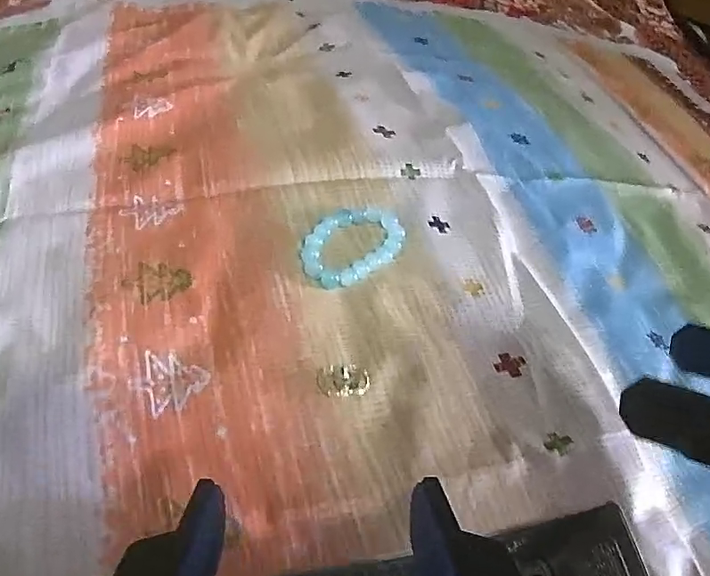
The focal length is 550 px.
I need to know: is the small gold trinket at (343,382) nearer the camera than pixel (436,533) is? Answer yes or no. no
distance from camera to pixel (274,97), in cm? 47 cm
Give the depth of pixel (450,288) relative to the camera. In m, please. 0.35 m
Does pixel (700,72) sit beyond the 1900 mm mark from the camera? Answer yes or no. no
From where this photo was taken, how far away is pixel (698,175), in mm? 580 mm
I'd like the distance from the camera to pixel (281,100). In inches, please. 18 in
